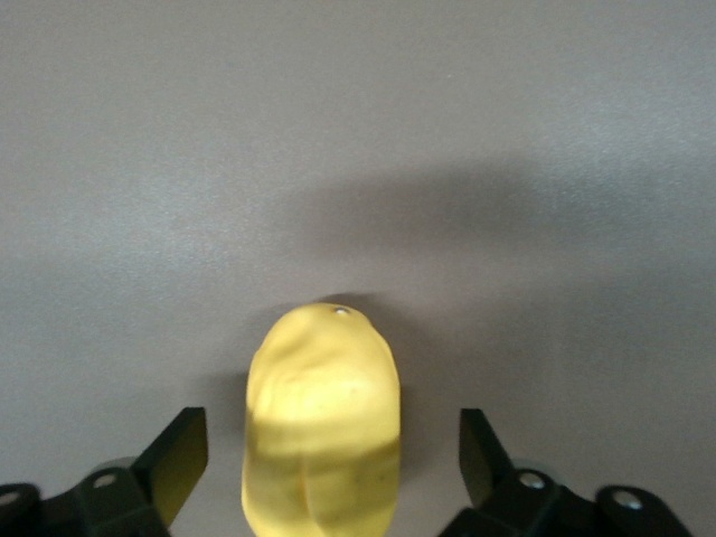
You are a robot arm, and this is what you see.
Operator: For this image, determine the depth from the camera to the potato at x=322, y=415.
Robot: around 13.0 centimeters
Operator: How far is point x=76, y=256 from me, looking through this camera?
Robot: around 16.7 centimeters
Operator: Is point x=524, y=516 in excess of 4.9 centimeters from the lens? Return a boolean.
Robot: true
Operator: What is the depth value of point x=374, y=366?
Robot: around 13.5 centimeters
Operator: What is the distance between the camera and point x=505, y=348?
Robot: around 16.6 centimeters
